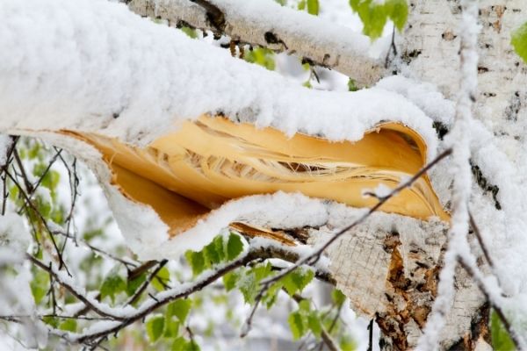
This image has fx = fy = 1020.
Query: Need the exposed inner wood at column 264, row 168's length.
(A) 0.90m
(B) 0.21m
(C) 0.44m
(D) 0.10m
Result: (C)
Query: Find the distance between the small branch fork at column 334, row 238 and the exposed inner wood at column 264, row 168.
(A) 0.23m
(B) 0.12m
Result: (A)
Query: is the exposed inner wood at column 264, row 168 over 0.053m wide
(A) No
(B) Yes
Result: (B)
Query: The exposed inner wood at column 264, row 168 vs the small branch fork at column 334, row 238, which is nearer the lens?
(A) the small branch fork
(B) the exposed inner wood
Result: (A)
